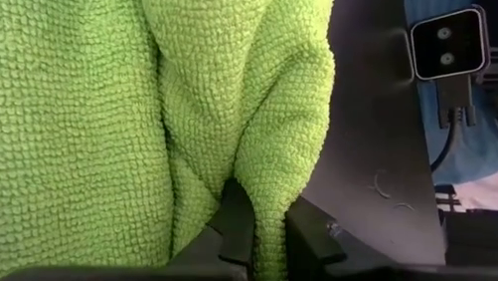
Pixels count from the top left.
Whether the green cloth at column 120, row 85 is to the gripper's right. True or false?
False.
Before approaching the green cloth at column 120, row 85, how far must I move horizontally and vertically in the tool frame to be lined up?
Left 0.047 meters, up 0.039 meters.
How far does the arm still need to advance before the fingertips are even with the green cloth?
0.010 meters.
